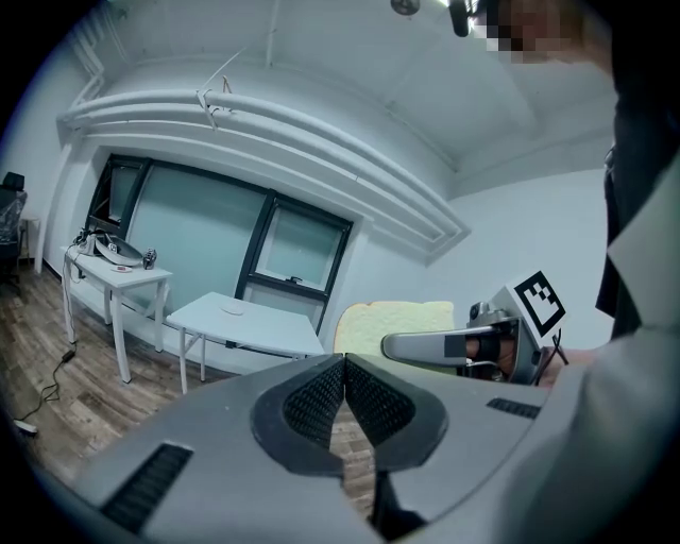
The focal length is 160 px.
**Depth reading at the point at (325, 182) in m?**
1.41

**Who's closer to the camera, the plate at (232, 309) or the point at (325, 308)?**
plate at (232, 309)

**Which has the lower depth value, the point at (283, 266) or the bread at (395, 318)?**
bread at (395, 318)

**Identify whichever of the point at (287, 250) and the point at (265, 327) lies farther from the camera.**
point at (287, 250)

**How far is the point at (329, 346) from me, looking through this camera in m?**
1.49

**Give the depth of the point at (243, 249) relative to the camera. (in m)**
1.47

**Estimate, in the real 3D scene, the distance from the plate at (232, 309) to the bread at (395, 318). (in m)**
1.05

